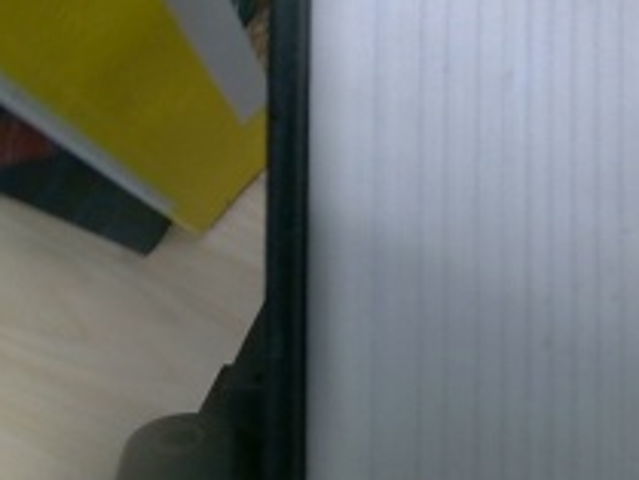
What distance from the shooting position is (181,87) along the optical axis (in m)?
0.198

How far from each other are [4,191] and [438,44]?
0.518 ft

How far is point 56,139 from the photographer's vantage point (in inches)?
7.09

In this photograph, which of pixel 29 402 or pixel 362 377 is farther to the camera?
pixel 29 402

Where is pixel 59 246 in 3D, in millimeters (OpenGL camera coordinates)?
(-106, -3, -287)

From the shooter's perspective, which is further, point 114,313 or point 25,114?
point 114,313

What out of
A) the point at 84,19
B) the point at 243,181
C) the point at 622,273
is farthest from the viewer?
the point at 243,181

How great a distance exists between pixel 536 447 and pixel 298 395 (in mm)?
23

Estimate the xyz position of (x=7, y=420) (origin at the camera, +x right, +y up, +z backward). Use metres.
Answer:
(-0.125, -0.074, -0.279)

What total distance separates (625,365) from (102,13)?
13.7cm

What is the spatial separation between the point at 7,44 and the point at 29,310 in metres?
0.169

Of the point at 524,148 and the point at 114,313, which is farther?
the point at 114,313

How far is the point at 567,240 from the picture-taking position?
0.195 feet

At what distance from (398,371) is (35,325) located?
0.255m

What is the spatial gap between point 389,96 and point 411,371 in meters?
0.026

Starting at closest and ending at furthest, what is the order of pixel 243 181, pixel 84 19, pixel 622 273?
pixel 622 273 < pixel 84 19 < pixel 243 181

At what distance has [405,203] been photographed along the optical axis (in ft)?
0.202

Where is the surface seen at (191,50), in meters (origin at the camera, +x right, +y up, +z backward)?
(-0.034, 0.051, -0.191)

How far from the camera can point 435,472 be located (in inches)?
2.34

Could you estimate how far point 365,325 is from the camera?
0.061 meters

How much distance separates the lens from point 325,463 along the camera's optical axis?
0.062 metres

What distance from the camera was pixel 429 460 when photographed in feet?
0.196

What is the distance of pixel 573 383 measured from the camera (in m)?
0.058
